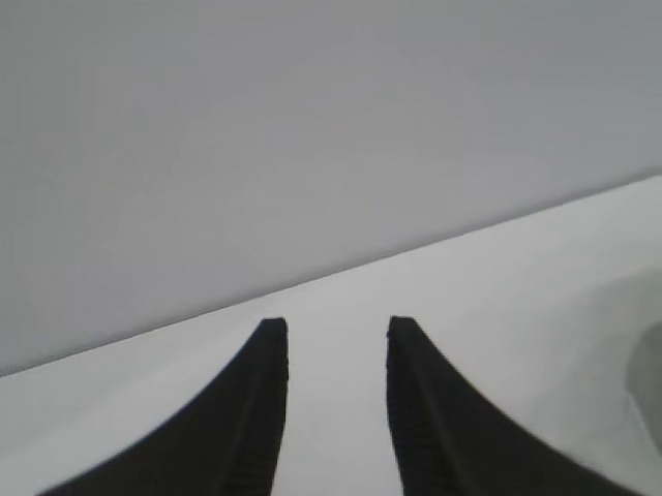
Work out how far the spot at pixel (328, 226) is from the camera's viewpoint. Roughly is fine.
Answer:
Around 20 inches
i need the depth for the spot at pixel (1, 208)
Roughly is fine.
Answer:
Around 17 inches
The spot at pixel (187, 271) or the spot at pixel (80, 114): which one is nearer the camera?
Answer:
The spot at pixel (80, 114)
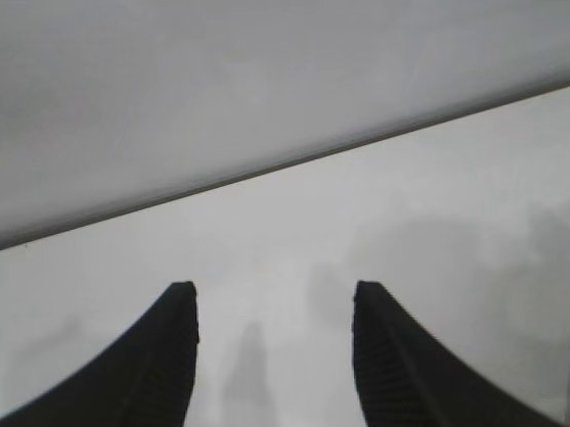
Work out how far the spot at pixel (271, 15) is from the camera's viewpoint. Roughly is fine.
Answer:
Around 8 inches
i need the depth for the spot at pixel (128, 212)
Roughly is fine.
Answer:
Around 11 inches
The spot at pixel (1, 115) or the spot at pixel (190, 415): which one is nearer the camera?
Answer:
The spot at pixel (1, 115)
